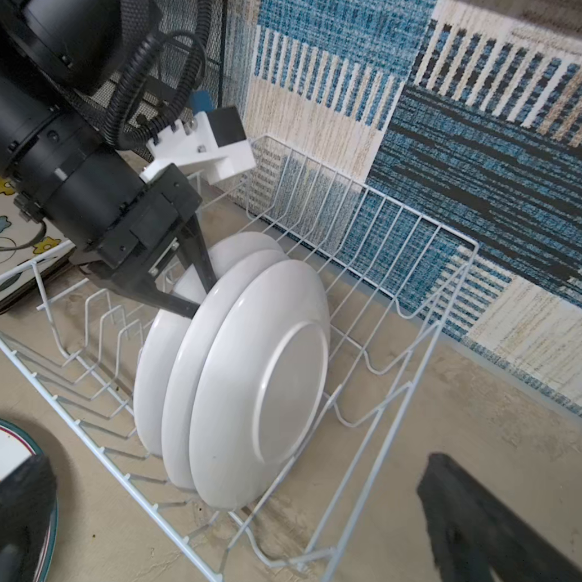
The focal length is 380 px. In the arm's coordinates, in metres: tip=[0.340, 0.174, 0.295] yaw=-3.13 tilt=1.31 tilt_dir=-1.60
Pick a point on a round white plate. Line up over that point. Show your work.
Round white plate: at (265, 368)
Going straight down, the gripper lands: below the image
Error right in the image ≈ 0.040 m
Error up in the image ≈ 0.119 m
Image right, in the arm's axes = (cos(yaw), sin(yaw)) = (cos(-3.13), sin(-3.13)) = (-1.000, -0.012)
Image up, in the arm's axes = (-sin(yaw), cos(yaw)) = (0.012, -1.000)
Move = error right × image right + error up × image up = 0.040 × (-1.000, -0.012) + 0.119 × (0.012, -1.000) = (-0.039, -0.119) m
Target = tip + move = (0.340, 0.174) + (-0.039, -0.119) = (0.301, 0.055) m
Length of the move = √((-0.039)² + (-0.119)²) = 0.125 m
Lined up before the move (within 0.02 m)? 0.125 ≥ 0.02, so no
